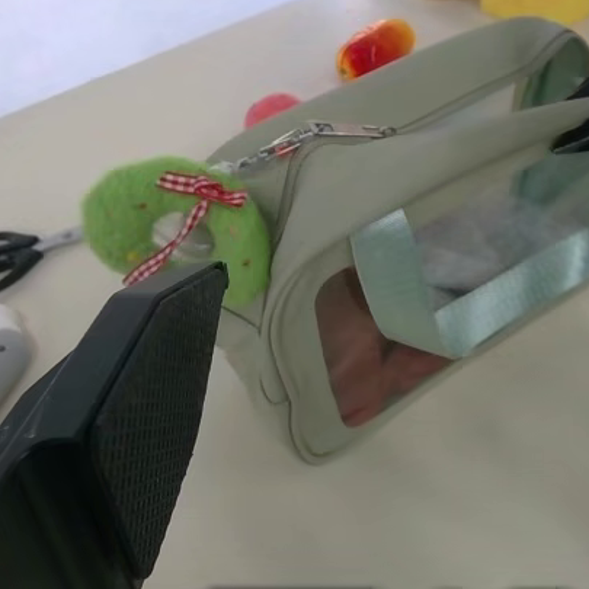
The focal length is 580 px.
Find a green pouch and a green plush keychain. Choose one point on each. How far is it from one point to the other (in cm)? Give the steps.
Green pouch: at (425, 207), depth ≈ 22.2 cm
Green plush keychain: at (122, 210), depth ≈ 20.4 cm
Difference across the image ≈ 11.0 cm
Depth difference = 22.2 - 20.4 = 1.8 cm
Total distance = √(difference across the image² + depth difference²) = √(11.0² + 1.8²) = 11.1 cm
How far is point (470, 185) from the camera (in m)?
0.234
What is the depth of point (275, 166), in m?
0.223
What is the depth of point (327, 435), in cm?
27.2
